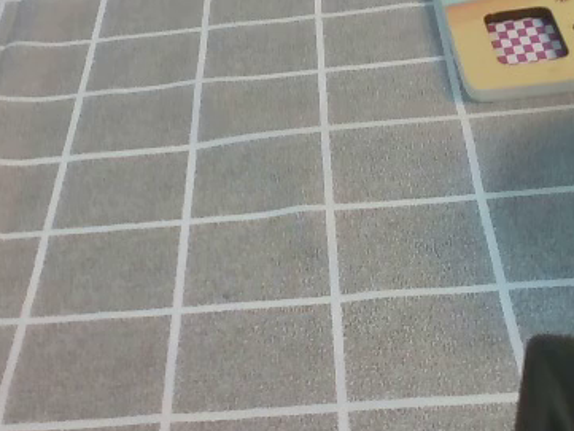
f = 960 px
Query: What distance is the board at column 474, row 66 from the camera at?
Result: 13.8 inches
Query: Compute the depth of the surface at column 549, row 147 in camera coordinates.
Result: 12.7 inches
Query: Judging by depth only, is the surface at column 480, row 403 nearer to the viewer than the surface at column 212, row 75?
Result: yes
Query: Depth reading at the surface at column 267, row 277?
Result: 11.6 inches
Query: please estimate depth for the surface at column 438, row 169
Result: 12.6 inches
